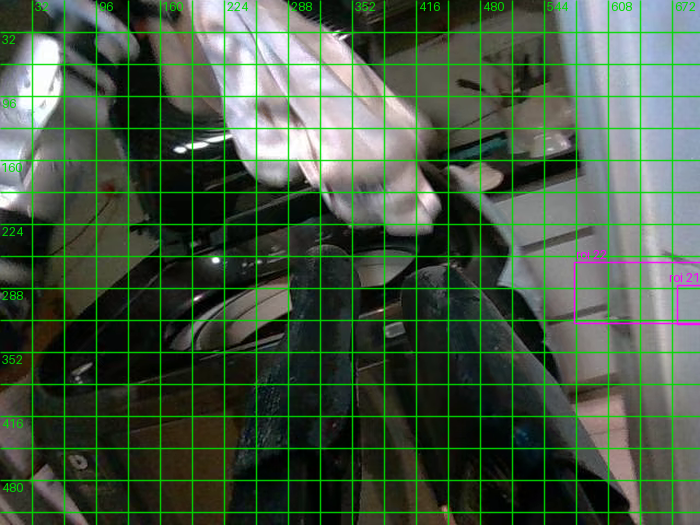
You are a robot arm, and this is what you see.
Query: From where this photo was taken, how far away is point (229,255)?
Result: 31.3 in
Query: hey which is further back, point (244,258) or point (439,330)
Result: point (244,258)
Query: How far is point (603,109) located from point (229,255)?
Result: 25.2 in
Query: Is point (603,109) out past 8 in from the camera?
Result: yes
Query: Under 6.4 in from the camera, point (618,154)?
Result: no
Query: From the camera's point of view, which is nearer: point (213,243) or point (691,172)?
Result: point (691,172)
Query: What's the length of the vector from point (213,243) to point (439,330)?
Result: 30.3 in
